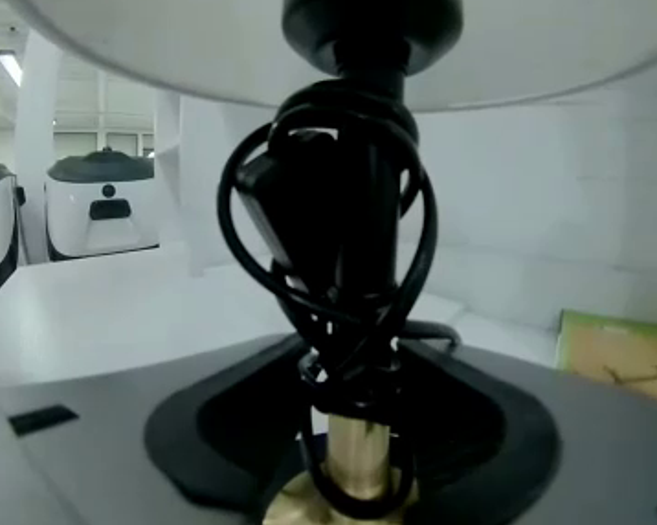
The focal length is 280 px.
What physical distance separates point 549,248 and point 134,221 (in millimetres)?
1329

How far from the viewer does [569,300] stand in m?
0.253

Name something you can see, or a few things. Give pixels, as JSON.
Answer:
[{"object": "green book", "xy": [648, 382]}]

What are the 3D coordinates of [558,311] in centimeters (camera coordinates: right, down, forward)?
(26.4, 7.0, 26.4)

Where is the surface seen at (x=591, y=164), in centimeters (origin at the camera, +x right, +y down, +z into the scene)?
(28.8, -9.5, 20.9)

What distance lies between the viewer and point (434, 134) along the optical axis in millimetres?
342

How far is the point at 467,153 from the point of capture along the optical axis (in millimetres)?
315

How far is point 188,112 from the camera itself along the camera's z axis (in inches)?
16.63

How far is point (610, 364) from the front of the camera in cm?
16.3

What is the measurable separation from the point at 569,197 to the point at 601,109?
0.357 ft

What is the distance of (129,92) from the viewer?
378.9cm

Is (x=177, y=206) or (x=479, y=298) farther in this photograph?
(x=177, y=206)

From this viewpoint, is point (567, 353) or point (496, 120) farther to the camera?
point (496, 120)

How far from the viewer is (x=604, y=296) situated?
0.223 m

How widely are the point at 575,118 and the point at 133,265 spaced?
31.53 inches

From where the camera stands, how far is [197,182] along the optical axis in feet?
1.543

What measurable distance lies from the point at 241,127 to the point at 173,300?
32.9cm
